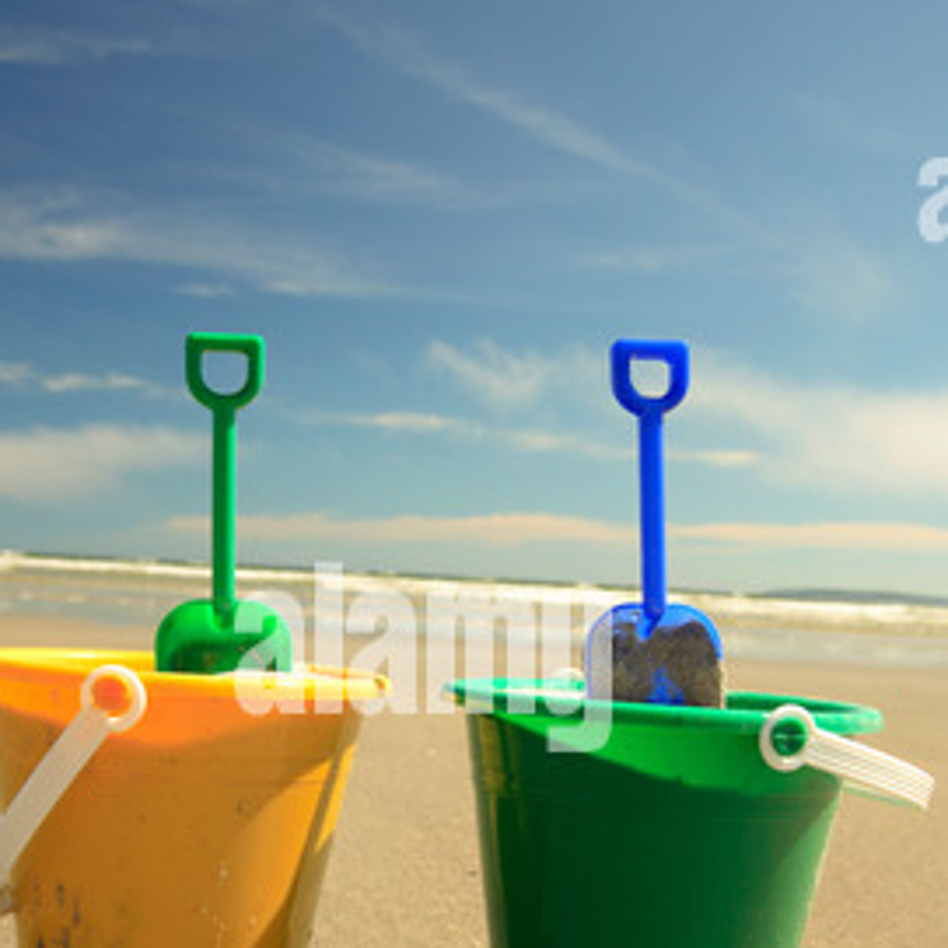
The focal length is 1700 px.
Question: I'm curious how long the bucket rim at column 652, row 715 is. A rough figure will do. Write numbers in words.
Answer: Seventeen centimetres

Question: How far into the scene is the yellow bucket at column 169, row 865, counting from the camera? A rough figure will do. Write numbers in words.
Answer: Seventy-one centimetres

